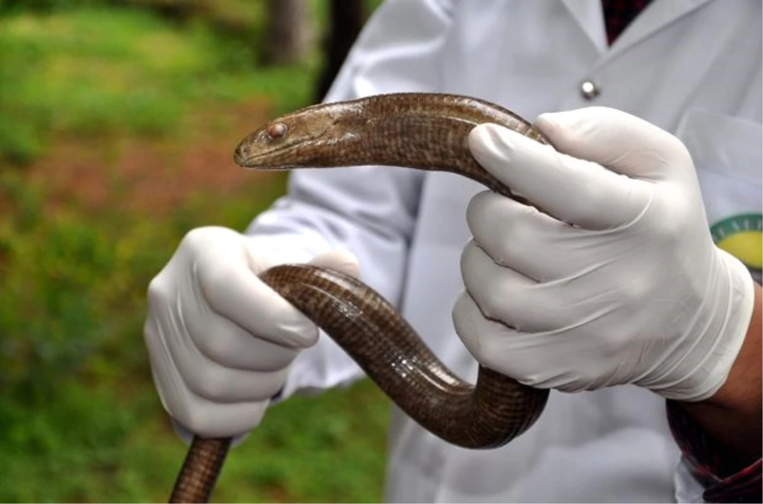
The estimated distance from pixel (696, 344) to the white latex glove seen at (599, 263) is 63mm.
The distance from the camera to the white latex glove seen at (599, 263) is 678mm.
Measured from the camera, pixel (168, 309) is 859mm away.
